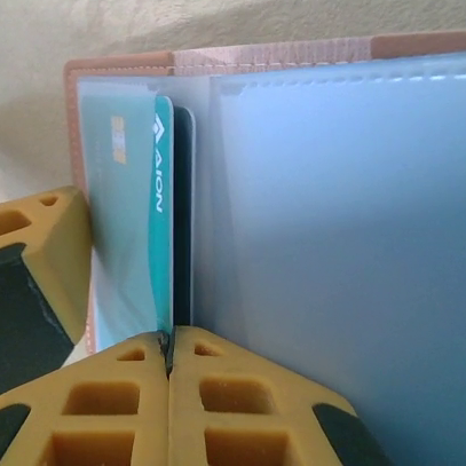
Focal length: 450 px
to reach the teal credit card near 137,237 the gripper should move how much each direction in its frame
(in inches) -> 0.3 to the left, 0.5 up, 0.9 forward
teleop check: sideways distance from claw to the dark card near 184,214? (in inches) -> 0.1 to the right
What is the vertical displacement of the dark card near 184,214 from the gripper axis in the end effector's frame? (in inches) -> 1.0 up
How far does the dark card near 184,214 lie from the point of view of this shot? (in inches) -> 3.7
